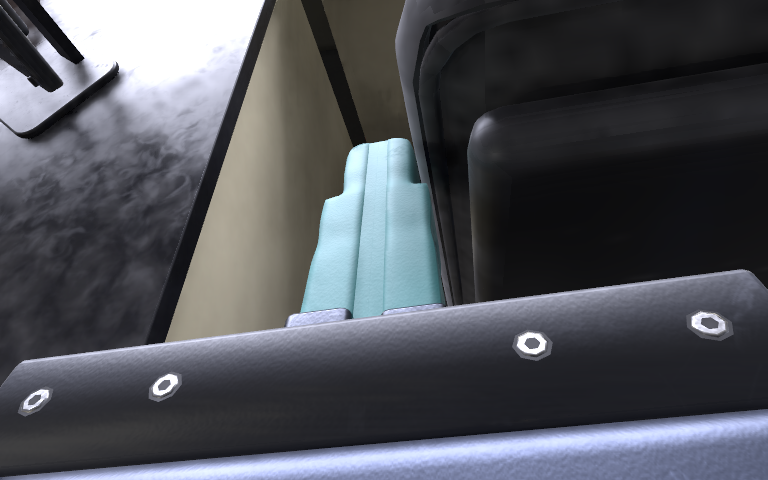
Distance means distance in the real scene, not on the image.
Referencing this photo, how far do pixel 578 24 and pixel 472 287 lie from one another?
150 millimetres

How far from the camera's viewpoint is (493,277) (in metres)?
0.16

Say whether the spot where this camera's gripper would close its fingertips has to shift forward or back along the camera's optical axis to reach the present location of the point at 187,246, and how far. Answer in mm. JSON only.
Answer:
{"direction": "forward", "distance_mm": 406}

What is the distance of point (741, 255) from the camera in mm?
148

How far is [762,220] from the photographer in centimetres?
12.8

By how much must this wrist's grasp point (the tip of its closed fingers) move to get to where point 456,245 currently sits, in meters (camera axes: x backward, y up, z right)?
(-0.052, -0.025, 0.031)

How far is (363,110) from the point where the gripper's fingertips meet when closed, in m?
1.29

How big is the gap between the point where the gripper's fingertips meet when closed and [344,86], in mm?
1985

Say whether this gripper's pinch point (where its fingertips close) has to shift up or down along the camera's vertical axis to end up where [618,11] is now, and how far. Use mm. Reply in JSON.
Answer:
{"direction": "up", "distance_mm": 27}

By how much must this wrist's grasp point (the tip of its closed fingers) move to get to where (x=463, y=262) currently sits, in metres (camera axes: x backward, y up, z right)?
(-0.064, -0.033, 0.036)

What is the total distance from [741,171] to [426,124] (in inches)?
2.99

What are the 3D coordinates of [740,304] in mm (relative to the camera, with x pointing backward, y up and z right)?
(-58, -8, 44)

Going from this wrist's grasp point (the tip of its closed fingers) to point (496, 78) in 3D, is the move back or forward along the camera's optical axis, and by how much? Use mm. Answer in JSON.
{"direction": "back", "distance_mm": 38}

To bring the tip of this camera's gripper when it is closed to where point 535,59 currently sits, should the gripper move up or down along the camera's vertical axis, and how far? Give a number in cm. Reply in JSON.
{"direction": "up", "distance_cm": 1.9}

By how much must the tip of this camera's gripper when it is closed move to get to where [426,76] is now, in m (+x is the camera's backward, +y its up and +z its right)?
(0.034, 0.018, 0.010)

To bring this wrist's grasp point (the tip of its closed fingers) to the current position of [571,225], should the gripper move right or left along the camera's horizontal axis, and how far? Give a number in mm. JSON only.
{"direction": "right", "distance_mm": 50}

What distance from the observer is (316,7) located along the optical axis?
2.01 m

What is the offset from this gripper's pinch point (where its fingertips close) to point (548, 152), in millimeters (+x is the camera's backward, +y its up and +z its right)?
(51, -4, 35)

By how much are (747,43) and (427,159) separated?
82 mm

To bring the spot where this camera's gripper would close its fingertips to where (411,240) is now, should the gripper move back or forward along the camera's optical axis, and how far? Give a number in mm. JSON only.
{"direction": "back", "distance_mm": 50}
